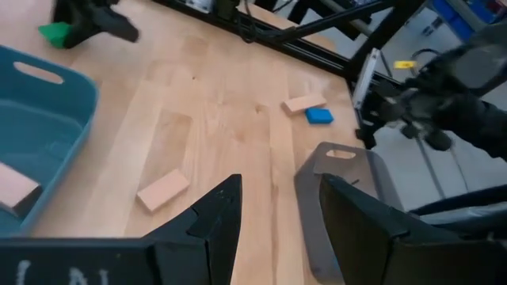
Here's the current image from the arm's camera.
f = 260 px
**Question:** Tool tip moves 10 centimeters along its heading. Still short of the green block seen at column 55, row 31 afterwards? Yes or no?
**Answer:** yes

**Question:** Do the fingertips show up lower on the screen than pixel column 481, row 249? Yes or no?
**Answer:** no

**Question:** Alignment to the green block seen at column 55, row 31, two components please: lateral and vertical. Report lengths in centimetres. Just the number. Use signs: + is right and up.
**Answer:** (-30.7, 8.6)

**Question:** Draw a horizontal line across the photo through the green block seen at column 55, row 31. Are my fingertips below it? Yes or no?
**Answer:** yes

